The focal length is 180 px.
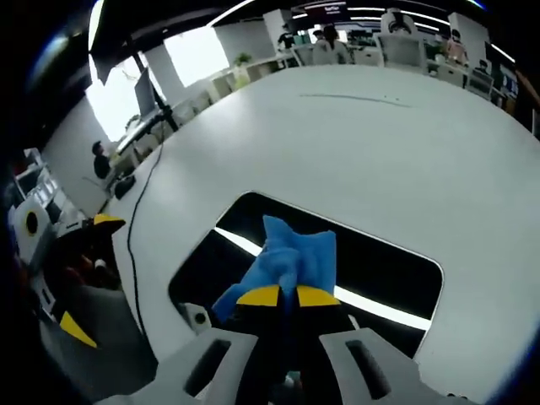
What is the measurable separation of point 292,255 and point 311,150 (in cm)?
17.1

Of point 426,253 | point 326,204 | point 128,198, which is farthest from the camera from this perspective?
point 128,198

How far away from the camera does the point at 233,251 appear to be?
0.16m

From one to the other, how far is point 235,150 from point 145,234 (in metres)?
0.21

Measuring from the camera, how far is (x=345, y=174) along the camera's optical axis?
0.633ft

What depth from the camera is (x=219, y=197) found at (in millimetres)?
228

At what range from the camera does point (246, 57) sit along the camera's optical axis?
2.95 metres

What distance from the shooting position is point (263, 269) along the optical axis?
115 millimetres

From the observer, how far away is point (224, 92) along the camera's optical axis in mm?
3579

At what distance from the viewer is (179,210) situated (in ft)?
0.78

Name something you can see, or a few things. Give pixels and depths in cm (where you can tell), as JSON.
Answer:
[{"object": "mirror", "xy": [371, 261]}, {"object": "white table", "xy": [380, 143], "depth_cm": 21.2}]

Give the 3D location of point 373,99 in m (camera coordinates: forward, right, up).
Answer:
(0.315, 0.216, 0.250)

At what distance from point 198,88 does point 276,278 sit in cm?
500.0

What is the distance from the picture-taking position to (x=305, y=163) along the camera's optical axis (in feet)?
0.73

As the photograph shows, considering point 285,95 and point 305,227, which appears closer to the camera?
point 305,227

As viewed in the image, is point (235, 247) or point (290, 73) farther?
point (290, 73)

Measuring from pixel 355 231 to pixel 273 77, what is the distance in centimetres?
91.7

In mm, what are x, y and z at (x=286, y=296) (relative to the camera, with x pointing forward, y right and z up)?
(97, 4, -54)
